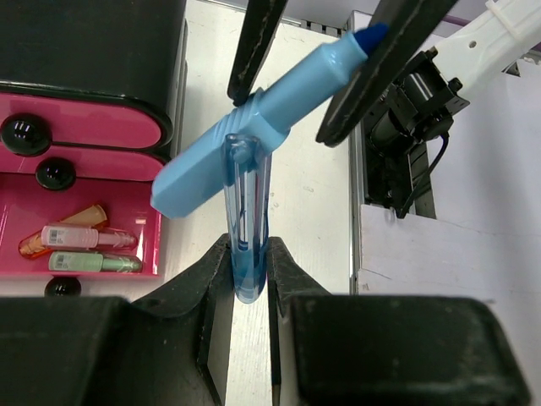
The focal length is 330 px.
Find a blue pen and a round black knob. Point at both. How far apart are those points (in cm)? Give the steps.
Blue pen: pixel (196, 175), depth ≈ 9.2 cm
Round black knob: pixel (25, 133), depth ≈ 22.4 cm
Offset across the image ≈ 15.0 cm
Depth offset = 22.4 − 9.2 = 13.2 cm
Distance = √(offset across the image² + depth offset²) = √(15.0² + 13.2²) = 20.0 cm
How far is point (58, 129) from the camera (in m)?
0.245
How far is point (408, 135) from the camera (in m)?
0.433
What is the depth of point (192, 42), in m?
0.501
